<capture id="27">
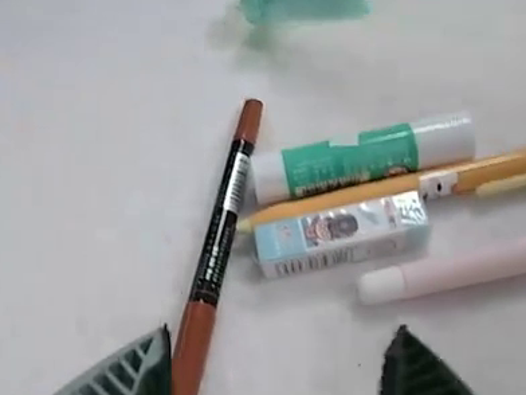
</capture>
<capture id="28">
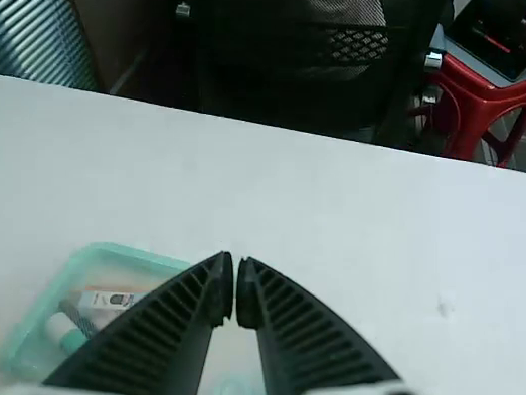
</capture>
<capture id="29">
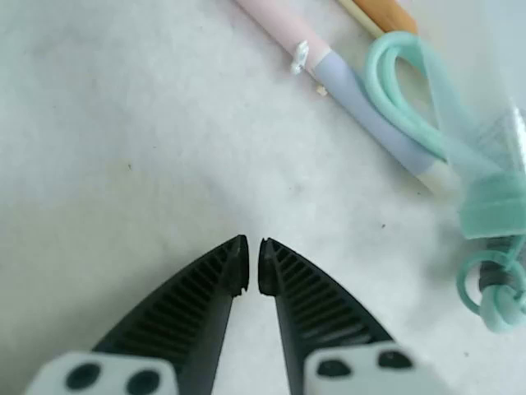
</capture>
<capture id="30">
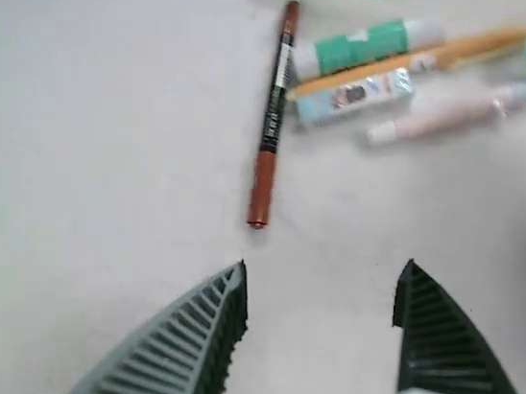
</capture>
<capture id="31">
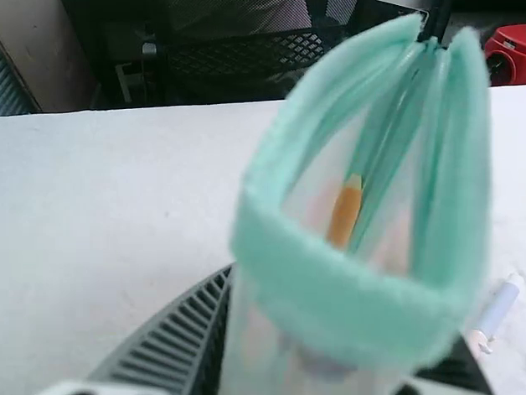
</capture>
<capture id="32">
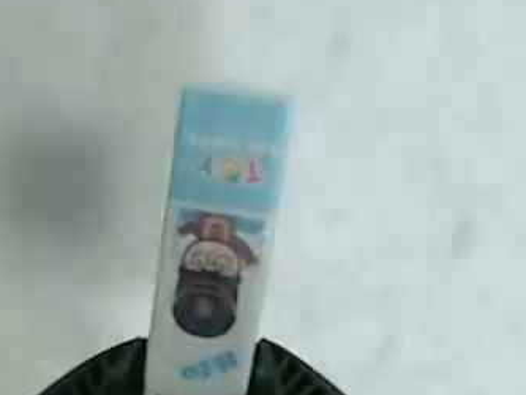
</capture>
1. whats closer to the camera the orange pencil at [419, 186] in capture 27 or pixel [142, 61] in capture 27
orange pencil at [419, 186] in capture 27
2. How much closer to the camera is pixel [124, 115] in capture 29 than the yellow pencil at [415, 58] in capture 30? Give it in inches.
3.9
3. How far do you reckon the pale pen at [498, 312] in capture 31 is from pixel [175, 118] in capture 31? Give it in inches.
14.8
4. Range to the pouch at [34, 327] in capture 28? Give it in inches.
14.4
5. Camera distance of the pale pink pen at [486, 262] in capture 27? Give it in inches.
8.4
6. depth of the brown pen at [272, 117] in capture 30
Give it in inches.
10.1
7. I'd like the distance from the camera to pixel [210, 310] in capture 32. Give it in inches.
4.4
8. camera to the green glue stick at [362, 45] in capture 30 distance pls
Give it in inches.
9.6
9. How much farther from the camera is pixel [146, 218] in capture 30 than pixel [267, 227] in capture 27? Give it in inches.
1.4
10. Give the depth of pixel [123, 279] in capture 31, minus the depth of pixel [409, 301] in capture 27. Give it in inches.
3.1
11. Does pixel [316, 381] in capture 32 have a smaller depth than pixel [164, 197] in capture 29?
Yes
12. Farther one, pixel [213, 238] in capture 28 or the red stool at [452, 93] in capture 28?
red stool at [452, 93] in capture 28
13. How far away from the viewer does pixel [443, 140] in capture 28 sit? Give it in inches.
44.4
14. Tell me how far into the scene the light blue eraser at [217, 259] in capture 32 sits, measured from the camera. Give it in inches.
4.4
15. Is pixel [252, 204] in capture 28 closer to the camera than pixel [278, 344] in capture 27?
No
